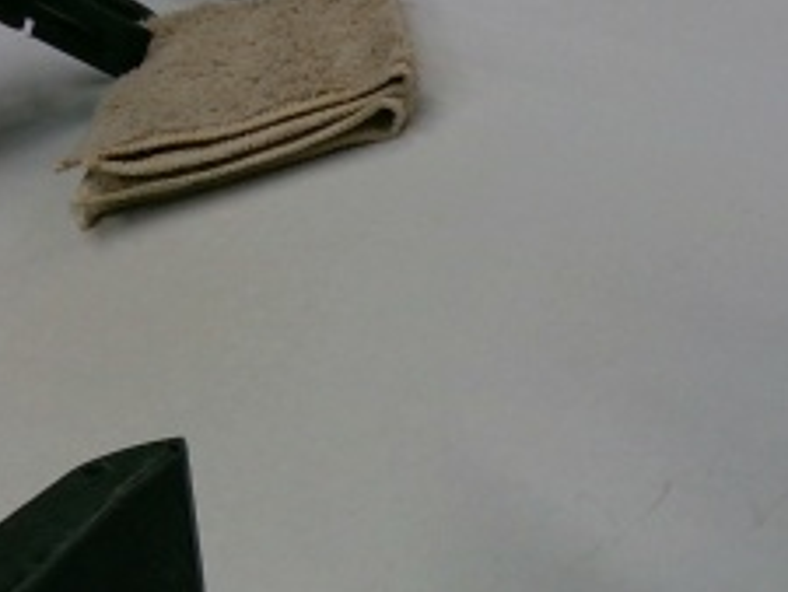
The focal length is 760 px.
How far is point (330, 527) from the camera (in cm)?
16.6
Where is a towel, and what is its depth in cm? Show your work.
Location: (271, 82)
Edge pixels: (89, 132), (408, 38)
Apparent span = sqrt((408 - 89)^2 + (132 - 38)^2) = 333 px
True span ≈ 12.6 cm
Distance from the camera = focal length * true span / apparent span = 760 * 12.6 / 333 = 28.8 cm
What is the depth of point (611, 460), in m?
0.162
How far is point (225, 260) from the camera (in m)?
0.239
